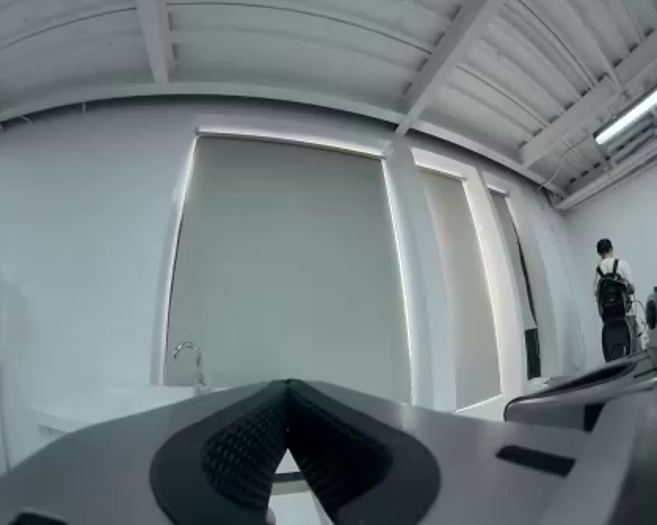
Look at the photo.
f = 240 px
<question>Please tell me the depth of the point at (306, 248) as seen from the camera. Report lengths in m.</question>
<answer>1.52 metres</answer>
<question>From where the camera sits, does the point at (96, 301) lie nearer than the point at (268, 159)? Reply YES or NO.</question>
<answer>YES</answer>
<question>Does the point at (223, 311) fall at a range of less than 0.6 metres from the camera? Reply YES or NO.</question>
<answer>NO</answer>
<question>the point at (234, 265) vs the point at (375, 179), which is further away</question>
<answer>the point at (375, 179)</answer>
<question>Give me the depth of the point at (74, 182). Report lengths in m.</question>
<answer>0.94 metres</answer>
